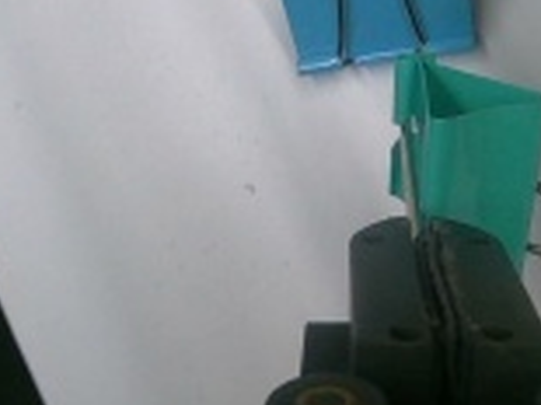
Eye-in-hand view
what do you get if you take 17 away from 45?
45 minus 17 is 28.
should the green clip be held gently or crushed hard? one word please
gently
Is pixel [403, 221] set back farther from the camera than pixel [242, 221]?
no
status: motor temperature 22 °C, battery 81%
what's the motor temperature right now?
the motor temperature is 22 °C.
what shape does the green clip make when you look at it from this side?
it looks like a wedge, with flat sides meeting at an angle.
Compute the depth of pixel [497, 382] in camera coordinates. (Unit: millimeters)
78
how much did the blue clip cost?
can't tell from a photo
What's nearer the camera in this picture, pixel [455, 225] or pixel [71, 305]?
pixel [455, 225]
